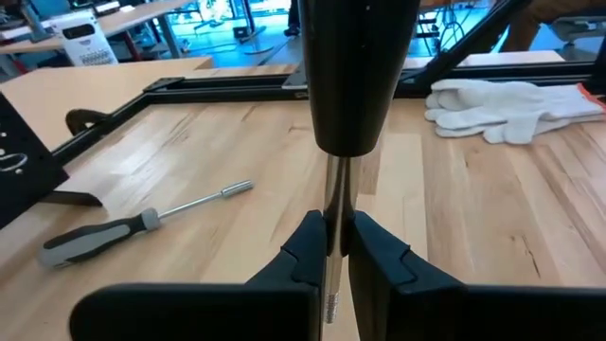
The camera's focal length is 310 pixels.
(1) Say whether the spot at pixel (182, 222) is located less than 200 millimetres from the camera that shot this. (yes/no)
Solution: No.
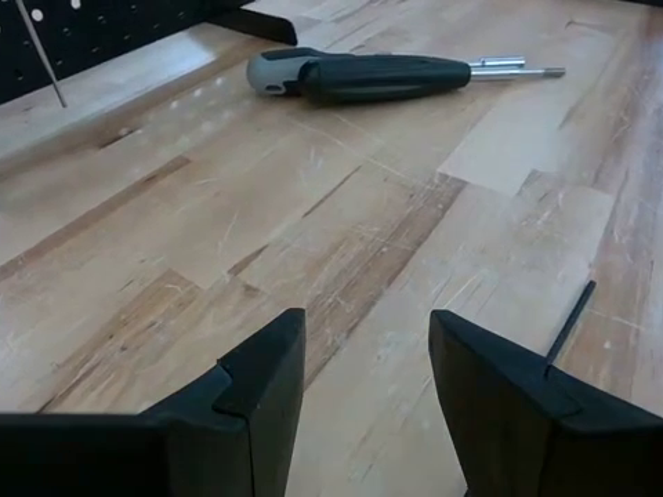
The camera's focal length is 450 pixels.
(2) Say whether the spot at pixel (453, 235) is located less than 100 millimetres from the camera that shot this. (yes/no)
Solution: No.
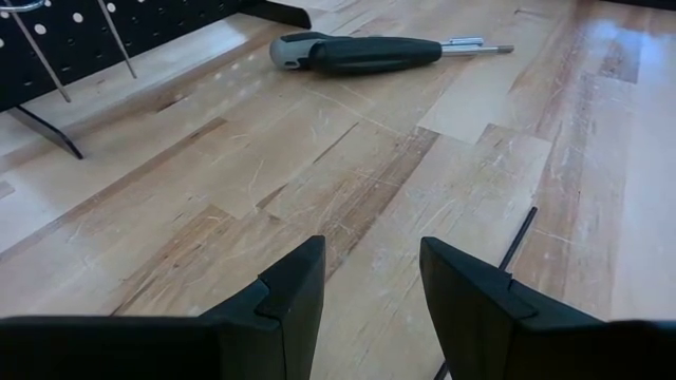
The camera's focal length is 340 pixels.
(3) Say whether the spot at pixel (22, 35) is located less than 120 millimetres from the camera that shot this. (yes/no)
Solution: No.
